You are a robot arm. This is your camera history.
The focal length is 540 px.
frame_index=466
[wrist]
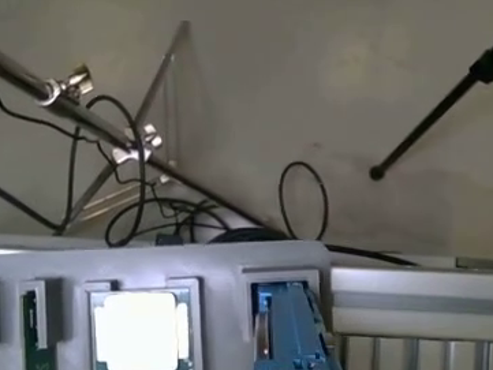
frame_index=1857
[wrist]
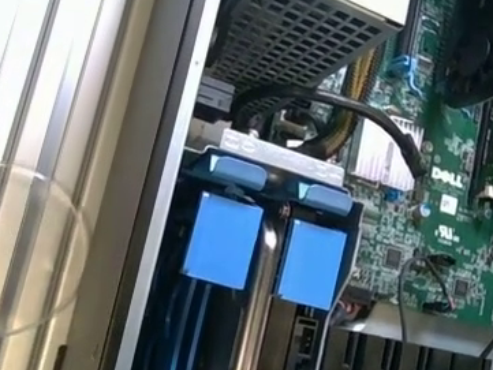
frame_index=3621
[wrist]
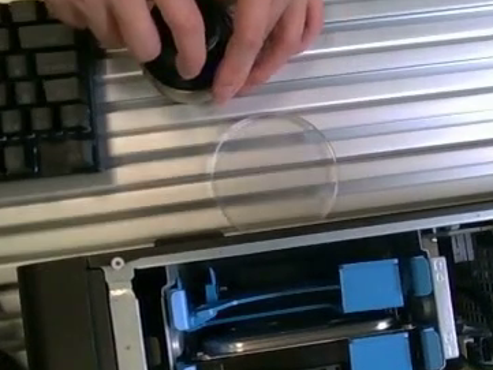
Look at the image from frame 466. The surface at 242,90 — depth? 1164mm
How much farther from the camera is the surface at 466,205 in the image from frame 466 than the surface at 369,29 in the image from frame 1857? 927mm
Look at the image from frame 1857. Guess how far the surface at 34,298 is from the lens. 290mm
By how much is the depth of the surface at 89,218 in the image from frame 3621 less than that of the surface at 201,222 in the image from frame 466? 703mm
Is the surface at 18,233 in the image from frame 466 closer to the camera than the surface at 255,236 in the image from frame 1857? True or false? False
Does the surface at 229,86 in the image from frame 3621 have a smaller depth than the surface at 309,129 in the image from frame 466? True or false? True
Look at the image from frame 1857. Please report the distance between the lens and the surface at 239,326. 173mm
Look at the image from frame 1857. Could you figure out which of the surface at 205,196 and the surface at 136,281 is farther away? The surface at 205,196
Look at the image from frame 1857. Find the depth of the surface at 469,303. 360mm
